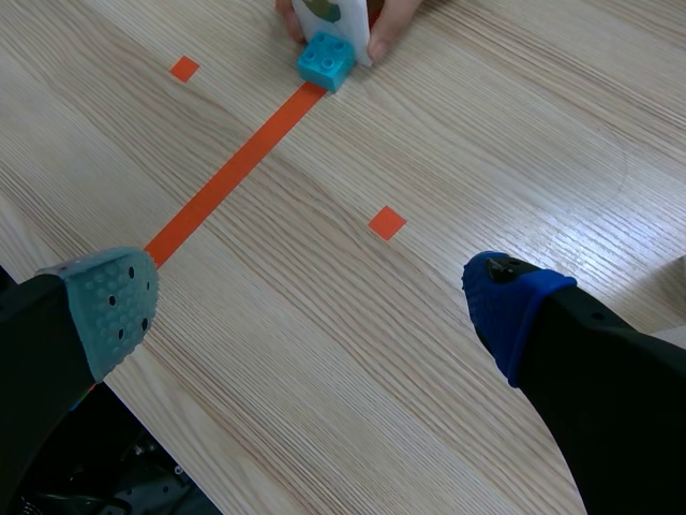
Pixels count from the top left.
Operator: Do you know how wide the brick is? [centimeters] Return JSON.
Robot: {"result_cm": 3.8}
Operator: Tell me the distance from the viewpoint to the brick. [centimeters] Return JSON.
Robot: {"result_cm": 31.3}
